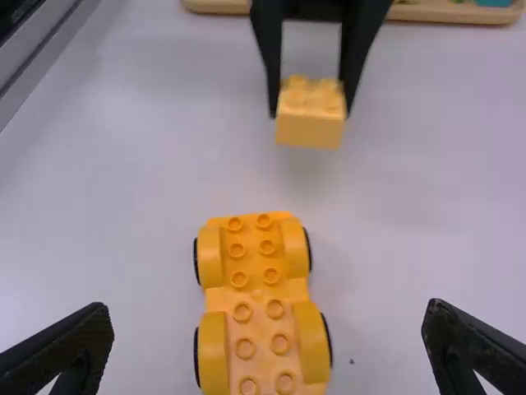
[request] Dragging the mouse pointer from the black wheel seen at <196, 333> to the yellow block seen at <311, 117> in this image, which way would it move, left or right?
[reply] right
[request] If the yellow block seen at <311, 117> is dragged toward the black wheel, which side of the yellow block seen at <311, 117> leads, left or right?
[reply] left
